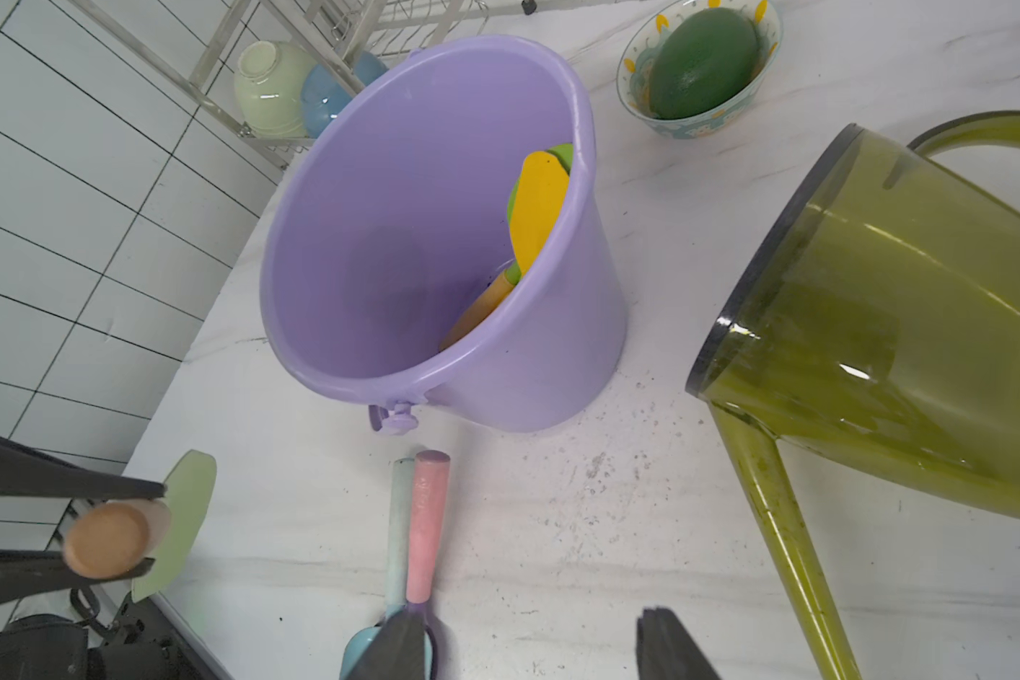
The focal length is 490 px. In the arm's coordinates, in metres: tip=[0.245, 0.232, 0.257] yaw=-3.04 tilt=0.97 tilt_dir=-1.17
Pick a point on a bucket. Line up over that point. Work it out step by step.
Bucket: pixel (534, 381)
Where the gripper would land: (690, 617)
Error right in the image ~ -0.058 m
Error up in the image ~ 0.112 m
Image right, in the arm's axes = (cos(yaw), sin(yaw)) = (cos(-3.04), sin(-3.04)) = (-0.995, -0.101)
Image up, in the arm's axes = (-sin(yaw), cos(yaw)) = (0.101, -0.995)
Move = error right * image right + error up * image up = -0.058 * (-0.995, -0.101) + 0.112 * (0.101, -0.995) = (0.069, -0.106) m
Target = tip + move = (0.245, 0.232) + (0.069, -0.106) = (0.314, 0.126) m
Distance to move = sqrt(0.069**2 + (-0.106)**2) = 0.126 m
Already lined up (within 0.02 m)? 0.126 >= 0.02, so no
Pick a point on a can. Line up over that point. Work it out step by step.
Can: pixel (923, 345)
Where the gripper would land: (690, 617)
Error right in the image ~ 0.126 m
Error up in the image ~ 0.103 m
Image right, in the arm's axes = (cos(yaw), sin(yaw)) = (cos(-3.04), sin(-3.04)) = (-0.995, -0.101)
Image up, in the arm's axes = (-sin(yaw), cos(yaw)) = (0.101, -0.995)
Move = error right * image right + error up * image up = 0.126 * (-0.995, -0.101) + 0.103 * (0.101, -0.995) = (-0.115, -0.115) m
Target = tip + move = (0.245, 0.232) + (-0.115, -0.115) = (0.130, 0.117) m
Distance to move = sqrt((-0.115)**2 + (-0.115)**2) = 0.163 m
Already lined up (within 0.02 m)? 0.163 >= 0.02, so no
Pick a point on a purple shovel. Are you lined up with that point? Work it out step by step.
Purple shovel: pixel (429, 526)
Where the gripper would land: (690, 617)
Error right in the image ~ -0.173 m
Error up in the image ~ 0.053 m
Image right, in the arm's axes = (cos(yaw), sin(yaw)) = (cos(-3.04), sin(-3.04)) = (-0.995, -0.101)
Image up, in the arm's axes = (-sin(yaw), cos(yaw)) = (0.101, -0.995)
Move = error right * image right + error up * image up = -0.173 * (-0.995, -0.101) + 0.053 * (0.101, -0.995) = (0.177, -0.035) m
Target = tip + move = (0.245, 0.232) + (0.177, -0.035) = (0.422, 0.197) m
Distance to move = sqrt(0.177**2 + (-0.035)**2) = 0.180 m
Lined up (within 0.02 m)? 0.180 >= 0.02, so no
